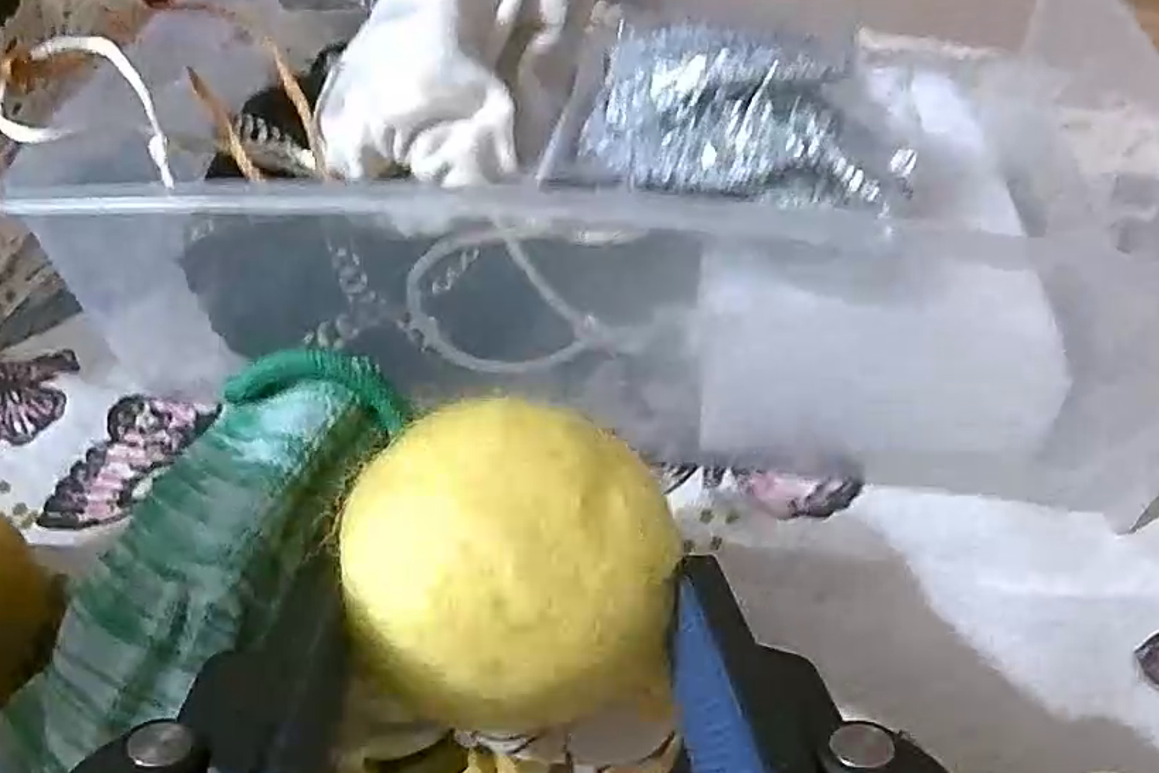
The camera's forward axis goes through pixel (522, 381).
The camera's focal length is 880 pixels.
Query: Express the location of the yellow felt ball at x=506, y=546 relative to the camera as a 3D vector in metres, with the axes being x right, y down, z forward.
Result: [0.000, 0.022, 0.108]
